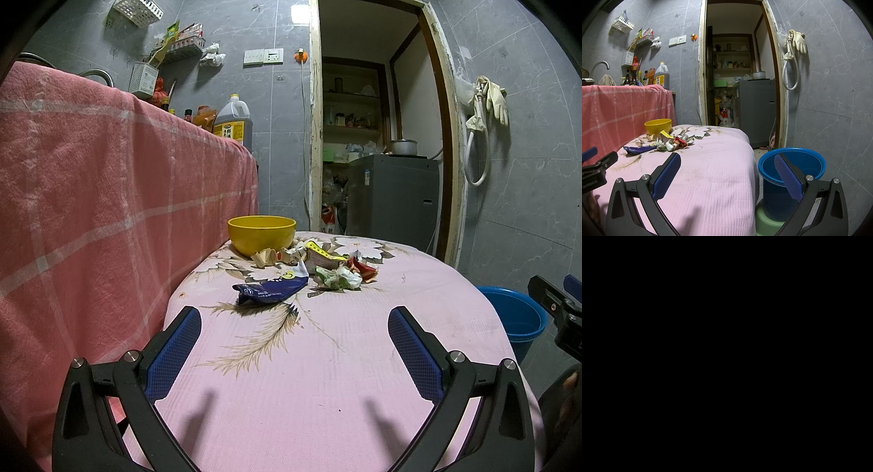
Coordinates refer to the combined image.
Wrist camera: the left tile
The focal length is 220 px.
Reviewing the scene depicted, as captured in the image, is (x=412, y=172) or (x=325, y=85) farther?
(x=325, y=85)

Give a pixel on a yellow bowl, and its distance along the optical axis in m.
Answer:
[262,235], 0.386 m

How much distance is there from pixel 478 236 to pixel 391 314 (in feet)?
3.680

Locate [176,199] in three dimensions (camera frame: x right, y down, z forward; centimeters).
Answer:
(-15.8, -6.2, 27.3)

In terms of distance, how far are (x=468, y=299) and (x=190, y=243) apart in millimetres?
435

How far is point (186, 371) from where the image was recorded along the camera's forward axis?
0.139m

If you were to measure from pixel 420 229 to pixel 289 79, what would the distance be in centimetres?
111.8

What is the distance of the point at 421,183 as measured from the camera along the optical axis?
1176mm

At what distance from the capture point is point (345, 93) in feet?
5.933

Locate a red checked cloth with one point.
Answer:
[91,218]

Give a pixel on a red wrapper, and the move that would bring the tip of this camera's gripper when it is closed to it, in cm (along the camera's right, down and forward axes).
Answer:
(362, 267), offset (10.5, -0.1, 19.1)

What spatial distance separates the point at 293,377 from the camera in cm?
14.8

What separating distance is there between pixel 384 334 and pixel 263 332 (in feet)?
0.384

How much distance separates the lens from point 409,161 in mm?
1142

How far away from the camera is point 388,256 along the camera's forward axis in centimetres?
39.9

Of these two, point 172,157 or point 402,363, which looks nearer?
point 402,363

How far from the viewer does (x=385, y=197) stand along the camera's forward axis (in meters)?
1.191

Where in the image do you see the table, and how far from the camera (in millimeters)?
(327, 363), 163 millimeters

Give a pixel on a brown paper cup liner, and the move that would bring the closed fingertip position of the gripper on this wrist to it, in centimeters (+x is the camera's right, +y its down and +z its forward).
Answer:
[267,256], offset (-4.0, -1.5, 24.3)

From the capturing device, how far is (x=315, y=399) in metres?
0.128

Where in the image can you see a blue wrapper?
(269, 288)

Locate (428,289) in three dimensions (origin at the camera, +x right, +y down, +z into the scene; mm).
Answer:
(198, 65, 275)
